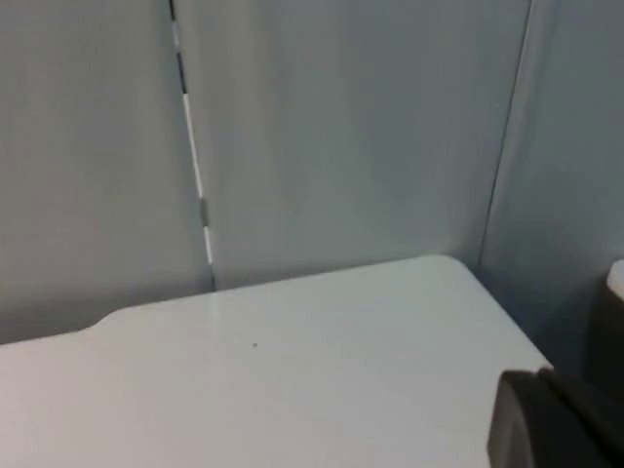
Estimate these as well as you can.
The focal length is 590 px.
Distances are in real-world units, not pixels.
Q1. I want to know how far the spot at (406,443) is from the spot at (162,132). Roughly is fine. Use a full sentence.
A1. The straight-line distance between the spot at (406,443) and the spot at (162,132) is 44 centimetres.

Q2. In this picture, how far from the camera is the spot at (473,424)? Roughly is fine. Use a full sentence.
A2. The camera depth at the spot at (473,424) is 63 centimetres.

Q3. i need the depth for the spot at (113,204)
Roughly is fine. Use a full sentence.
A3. The estimated depth of the spot at (113,204) from the camera is 73 centimetres.

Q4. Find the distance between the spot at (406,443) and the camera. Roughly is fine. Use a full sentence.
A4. Seen from the camera, the spot at (406,443) lies at a depth of 61 centimetres.

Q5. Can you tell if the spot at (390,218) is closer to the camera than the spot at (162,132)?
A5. no

